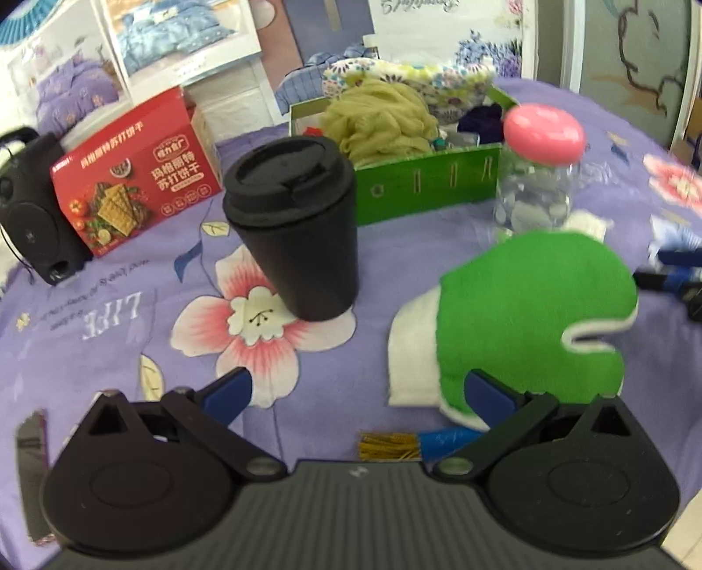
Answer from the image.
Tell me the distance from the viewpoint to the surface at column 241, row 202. 0.168 m
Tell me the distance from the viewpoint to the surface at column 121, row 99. 0.325 m
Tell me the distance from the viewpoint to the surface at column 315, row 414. 0.199 m
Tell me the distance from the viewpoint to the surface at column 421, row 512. 0.047 m
